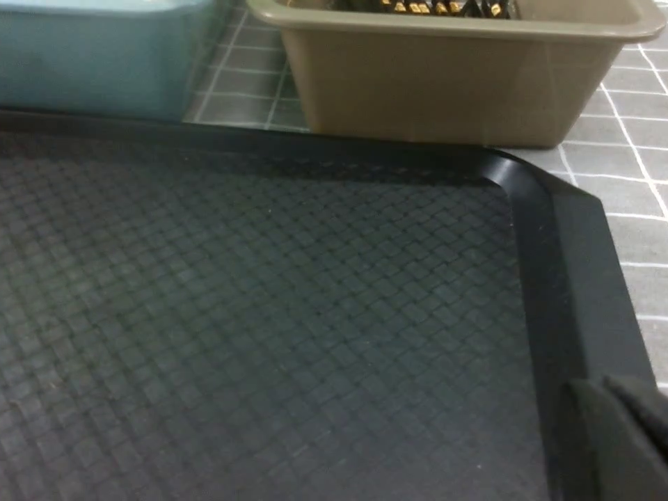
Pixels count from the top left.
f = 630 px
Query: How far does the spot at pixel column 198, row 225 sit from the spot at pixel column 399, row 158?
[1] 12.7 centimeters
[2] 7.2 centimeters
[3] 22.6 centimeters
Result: 1
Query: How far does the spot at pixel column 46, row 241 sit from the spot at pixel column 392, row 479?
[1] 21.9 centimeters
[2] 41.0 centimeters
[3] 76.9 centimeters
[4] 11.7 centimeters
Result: 1
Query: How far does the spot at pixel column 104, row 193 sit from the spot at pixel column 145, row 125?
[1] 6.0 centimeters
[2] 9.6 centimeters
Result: 1
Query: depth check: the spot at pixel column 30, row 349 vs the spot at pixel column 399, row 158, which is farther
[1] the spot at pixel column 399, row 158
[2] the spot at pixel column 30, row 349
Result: 1
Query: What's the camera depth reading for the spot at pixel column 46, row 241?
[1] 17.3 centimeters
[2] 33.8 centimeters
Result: 2
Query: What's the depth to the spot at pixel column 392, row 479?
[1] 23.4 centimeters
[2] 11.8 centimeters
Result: 1
